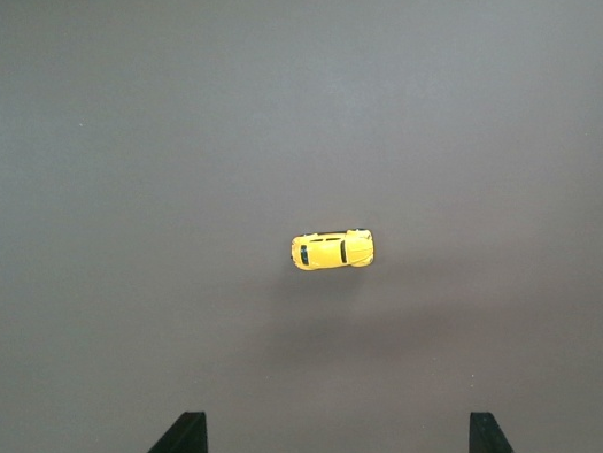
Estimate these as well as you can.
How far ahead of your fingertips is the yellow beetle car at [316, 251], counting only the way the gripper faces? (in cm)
The forward offset of the yellow beetle car at [316, 251] from the gripper's fingertips along the gripper's pointing direction is 39.8 centimeters.
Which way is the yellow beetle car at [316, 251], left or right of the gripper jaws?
Horizontally, the yellow beetle car at [316, 251] is offset from the gripper to the left.
